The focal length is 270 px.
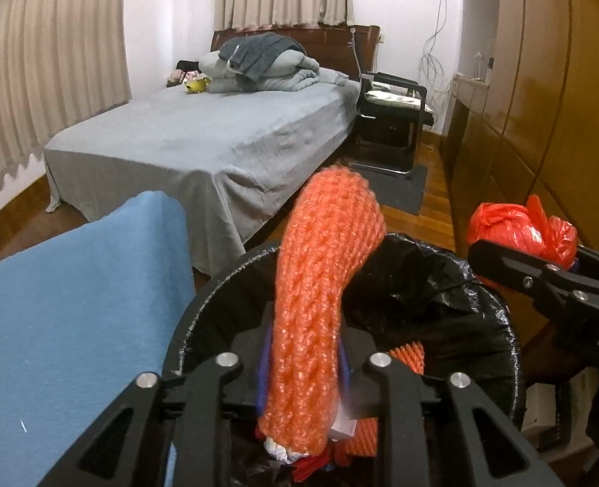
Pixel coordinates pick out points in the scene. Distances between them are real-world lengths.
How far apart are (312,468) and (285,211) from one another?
1.085 m

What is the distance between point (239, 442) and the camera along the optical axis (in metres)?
0.191

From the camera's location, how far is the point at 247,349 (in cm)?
8.3

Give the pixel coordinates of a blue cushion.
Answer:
[58, 309]

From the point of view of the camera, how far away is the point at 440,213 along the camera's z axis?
1.346 m

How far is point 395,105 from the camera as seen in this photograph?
4.401 ft

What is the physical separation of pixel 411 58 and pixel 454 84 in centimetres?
45.9

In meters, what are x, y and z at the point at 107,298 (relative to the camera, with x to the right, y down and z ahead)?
(-0.225, 0.064, 0.246)

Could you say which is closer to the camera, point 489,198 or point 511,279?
point 511,279

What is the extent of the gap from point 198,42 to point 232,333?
3.442m

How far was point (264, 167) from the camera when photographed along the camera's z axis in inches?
34.45

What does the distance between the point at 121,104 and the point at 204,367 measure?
2.958 meters

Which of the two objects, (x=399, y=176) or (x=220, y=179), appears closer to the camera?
(x=220, y=179)

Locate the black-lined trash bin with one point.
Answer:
[451, 304]

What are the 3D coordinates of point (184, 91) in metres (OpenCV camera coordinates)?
(-0.929, -1.224, 1.744)

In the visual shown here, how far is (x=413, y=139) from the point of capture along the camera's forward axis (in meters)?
1.875

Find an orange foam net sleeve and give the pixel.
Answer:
[322, 291]

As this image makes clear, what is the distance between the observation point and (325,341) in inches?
3.26

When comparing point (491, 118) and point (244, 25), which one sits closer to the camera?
point (491, 118)

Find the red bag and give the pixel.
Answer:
(516, 230)

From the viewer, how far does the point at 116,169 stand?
79.5 cm
